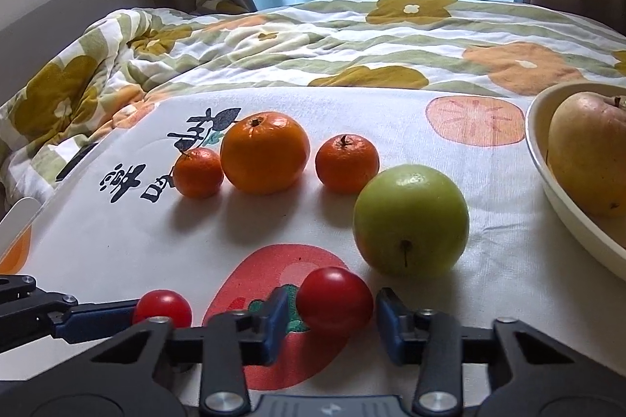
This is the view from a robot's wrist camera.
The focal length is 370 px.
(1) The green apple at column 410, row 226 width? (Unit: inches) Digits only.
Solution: 2.0
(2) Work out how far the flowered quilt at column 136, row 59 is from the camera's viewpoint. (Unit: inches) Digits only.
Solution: 38.2
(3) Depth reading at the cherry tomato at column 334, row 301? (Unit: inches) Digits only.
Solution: 5.8
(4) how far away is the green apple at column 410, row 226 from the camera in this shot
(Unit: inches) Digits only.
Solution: 5.9
